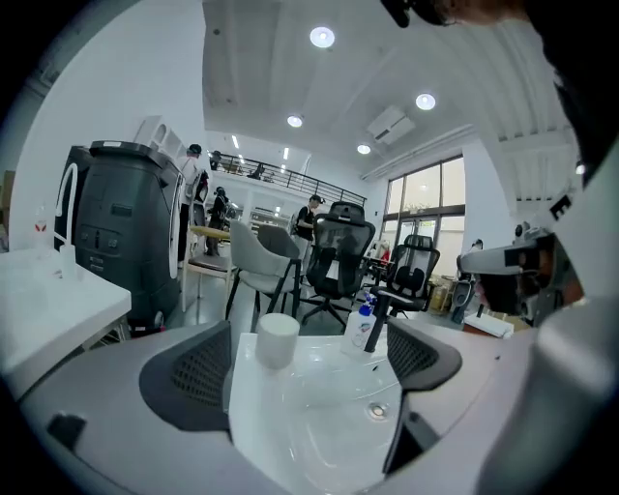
Operator: Say whether the point at (277, 338) sits closer to the lens than point (271, 166) does. Answer yes or no.
Robot: Yes.
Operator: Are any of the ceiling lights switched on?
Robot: Yes, several are lit.
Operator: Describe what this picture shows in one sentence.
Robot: A wide-angle view over a white sink with a pump bottle and a white cylindrical object on it, in a bright room with office chairs, a large dark machine and several people in the background.
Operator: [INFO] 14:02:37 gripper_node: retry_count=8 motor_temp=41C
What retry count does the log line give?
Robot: The log line gives a retry count of 8.
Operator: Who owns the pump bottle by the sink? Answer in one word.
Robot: Unknown
